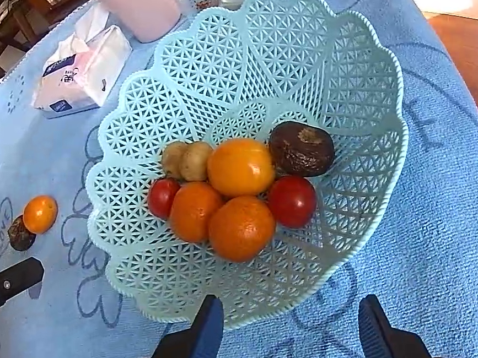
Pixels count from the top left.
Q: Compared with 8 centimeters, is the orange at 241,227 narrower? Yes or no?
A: Yes
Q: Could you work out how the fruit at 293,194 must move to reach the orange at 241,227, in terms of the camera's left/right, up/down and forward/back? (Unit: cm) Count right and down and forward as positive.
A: -2.7, 1.7, -0.4
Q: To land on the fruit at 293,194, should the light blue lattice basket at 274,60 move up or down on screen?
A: down
